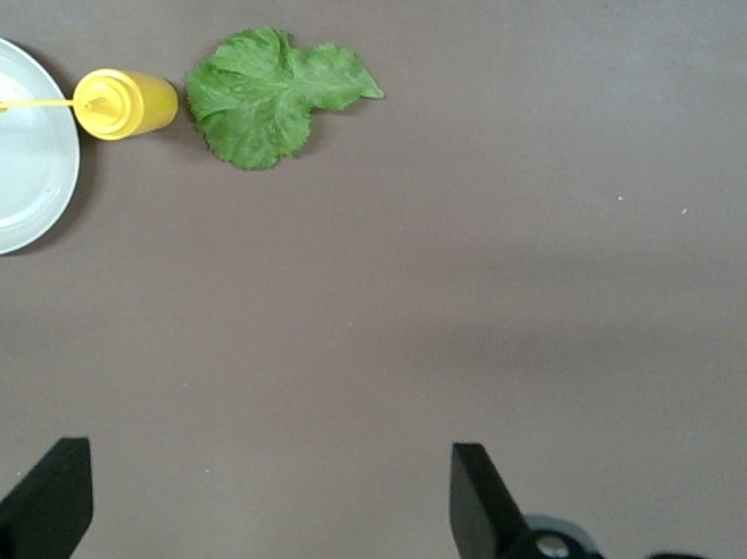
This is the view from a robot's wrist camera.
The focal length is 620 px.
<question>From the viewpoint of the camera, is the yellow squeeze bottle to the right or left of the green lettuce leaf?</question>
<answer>left</answer>
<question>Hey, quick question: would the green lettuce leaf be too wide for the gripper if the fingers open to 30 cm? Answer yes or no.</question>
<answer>No</answer>
